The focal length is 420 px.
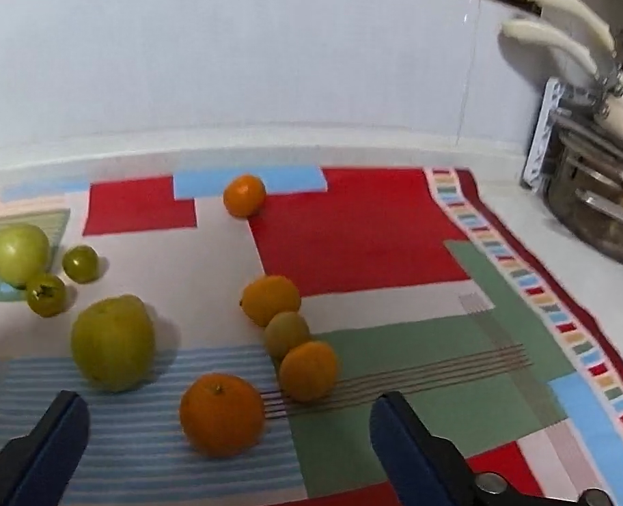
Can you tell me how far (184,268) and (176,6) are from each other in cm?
25.6

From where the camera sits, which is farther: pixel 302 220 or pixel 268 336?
pixel 302 220

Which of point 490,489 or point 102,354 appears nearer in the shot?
point 490,489

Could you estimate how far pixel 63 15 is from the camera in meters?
0.307

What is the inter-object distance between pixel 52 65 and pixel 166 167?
16.5 cm

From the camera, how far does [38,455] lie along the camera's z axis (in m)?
0.065

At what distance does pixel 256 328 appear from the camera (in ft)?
0.898

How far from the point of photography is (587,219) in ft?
1.464

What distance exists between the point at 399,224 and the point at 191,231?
19.9 cm

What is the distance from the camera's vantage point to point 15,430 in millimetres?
174

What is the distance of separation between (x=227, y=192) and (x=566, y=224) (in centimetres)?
42.9

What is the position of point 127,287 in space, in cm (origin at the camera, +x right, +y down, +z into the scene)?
(-13.5, 2.5, 29.0)

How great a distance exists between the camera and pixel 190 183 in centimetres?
41.2

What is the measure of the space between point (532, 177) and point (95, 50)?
0.578m

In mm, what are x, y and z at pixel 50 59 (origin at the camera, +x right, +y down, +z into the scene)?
(-247, -200, 327)

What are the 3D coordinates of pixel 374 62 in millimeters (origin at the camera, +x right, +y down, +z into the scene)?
(77, -212, 437)

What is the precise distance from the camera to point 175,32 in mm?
358

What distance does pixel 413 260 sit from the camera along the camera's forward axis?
0.365 m

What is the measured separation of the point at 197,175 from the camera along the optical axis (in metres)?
0.422

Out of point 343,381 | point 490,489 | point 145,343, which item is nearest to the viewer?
point 490,489

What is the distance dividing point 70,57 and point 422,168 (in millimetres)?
408

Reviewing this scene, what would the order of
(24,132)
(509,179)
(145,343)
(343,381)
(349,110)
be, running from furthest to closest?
(509,179) → (349,110) → (24,132) → (343,381) → (145,343)

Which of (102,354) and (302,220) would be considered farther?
(302,220)
